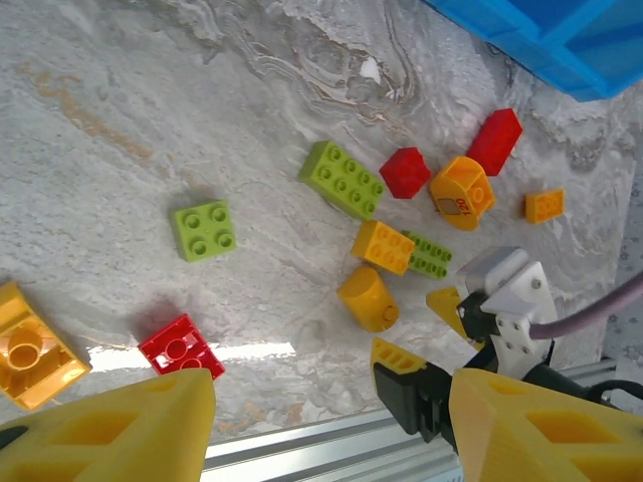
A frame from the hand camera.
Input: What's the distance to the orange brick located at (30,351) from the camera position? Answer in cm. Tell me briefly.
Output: The orange brick located at (30,351) is at a depth of 19 cm.
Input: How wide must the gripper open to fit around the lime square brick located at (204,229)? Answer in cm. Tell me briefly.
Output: The estimated width of the lime square brick located at (204,229) is 3 cm.
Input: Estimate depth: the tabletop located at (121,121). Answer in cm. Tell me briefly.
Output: From where the picture was taken, the tabletop located at (121,121) is about 22 cm away.
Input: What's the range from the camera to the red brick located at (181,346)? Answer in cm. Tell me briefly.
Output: The red brick located at (181,346) lies at roughly 23 cm from the camera.
